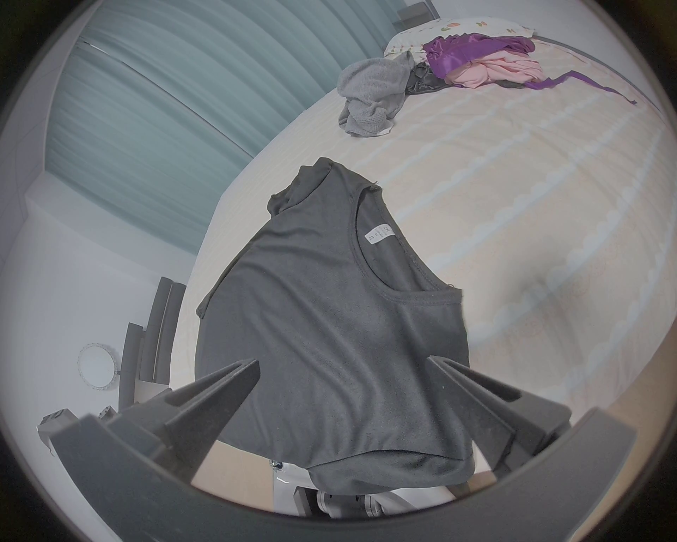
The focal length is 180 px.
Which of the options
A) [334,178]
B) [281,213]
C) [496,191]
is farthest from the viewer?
[281,213]

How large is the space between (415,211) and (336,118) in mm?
517

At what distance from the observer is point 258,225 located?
1.501ft

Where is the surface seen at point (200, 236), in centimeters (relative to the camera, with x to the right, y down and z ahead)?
(-173.7, -43.1, 194.6)

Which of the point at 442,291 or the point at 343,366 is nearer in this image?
the point at 442,291

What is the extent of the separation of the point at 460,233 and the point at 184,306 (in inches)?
40.43

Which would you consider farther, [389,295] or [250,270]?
[250,270]

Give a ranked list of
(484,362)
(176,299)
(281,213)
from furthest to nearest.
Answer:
1. (176,299)
2. (281,213)
3. (484,362)

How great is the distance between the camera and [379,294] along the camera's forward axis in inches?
7.19

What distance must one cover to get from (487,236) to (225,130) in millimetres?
1762

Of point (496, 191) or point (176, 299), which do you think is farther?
point (176, 299)

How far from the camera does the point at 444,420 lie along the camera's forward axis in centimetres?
10.1

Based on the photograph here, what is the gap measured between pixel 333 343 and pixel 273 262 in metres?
0.203

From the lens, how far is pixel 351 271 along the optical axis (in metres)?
0.215

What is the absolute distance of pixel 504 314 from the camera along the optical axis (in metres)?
0.116

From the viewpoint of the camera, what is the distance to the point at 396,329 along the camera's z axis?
0.159m

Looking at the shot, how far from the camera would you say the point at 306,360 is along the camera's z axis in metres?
0.206

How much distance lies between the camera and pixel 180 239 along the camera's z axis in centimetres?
190.9

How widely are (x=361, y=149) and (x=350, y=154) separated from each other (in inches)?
1.00

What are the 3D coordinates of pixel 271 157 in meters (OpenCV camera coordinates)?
(-0.304, -0.518, 0.730)

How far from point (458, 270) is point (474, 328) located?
2.16 inches

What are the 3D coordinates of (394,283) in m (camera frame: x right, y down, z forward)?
(0.055, 0.013, 0.175)

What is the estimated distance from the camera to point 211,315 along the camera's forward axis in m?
0.431
